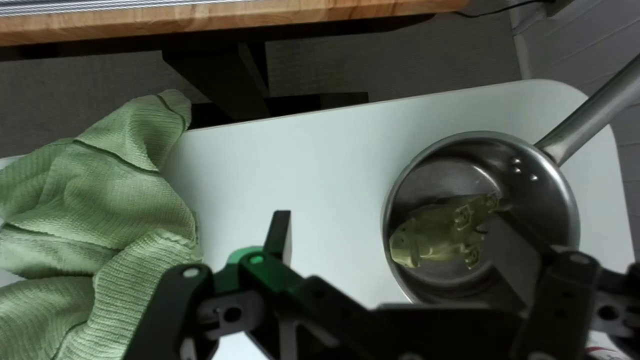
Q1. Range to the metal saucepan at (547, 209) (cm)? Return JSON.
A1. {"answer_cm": 30.1}

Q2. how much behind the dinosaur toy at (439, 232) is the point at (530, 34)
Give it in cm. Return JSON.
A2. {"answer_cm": 77.5}

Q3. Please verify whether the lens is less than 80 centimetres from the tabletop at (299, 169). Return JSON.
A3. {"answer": true}

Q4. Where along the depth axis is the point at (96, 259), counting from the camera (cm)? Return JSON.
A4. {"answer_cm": 29.6}

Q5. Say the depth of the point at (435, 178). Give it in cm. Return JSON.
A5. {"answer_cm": 35.0}

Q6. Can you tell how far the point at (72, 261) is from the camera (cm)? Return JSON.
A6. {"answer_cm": 29.3}

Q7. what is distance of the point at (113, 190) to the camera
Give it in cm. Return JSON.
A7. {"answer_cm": 29.7}

